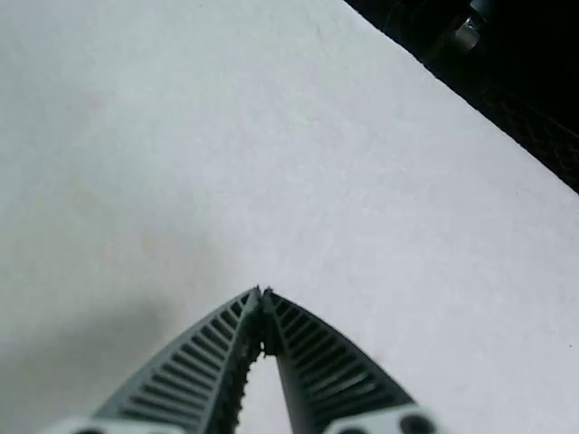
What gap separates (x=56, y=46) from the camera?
0.165m

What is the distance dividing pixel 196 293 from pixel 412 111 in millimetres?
146

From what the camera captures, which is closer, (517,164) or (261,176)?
(261,176)

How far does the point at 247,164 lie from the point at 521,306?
146 mm

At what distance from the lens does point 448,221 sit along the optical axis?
0.198 meters

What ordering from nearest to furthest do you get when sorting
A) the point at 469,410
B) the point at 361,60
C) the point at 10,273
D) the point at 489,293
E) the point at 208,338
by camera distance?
1. the point at 208,338
2. the point at 10,273
3. the point at 469,410
4. the point at 489,293
5. the point at 361,60

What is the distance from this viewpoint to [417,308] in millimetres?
176

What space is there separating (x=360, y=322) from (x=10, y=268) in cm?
12.7

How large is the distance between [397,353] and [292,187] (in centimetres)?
8.1

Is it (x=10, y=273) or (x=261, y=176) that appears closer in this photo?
(x=10, y=273)

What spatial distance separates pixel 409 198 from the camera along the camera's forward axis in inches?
7.69

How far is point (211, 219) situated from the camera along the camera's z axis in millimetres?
159

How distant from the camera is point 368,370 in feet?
0.295

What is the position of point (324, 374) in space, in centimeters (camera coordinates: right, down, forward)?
(0.8, 3.5, 9.1)

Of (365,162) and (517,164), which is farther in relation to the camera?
(517,164)

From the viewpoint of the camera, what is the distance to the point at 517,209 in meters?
0.217

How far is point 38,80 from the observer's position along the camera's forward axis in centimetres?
15.8

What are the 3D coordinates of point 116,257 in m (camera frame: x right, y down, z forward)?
(-0.062, 0.014, 0.145)

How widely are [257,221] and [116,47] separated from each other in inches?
3.76

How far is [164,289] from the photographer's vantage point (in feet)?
0.482

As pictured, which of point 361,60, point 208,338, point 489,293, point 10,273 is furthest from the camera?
point 361,60

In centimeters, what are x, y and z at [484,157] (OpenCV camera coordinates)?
(10.5, -3.2, 22.2)

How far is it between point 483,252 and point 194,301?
0.139 m
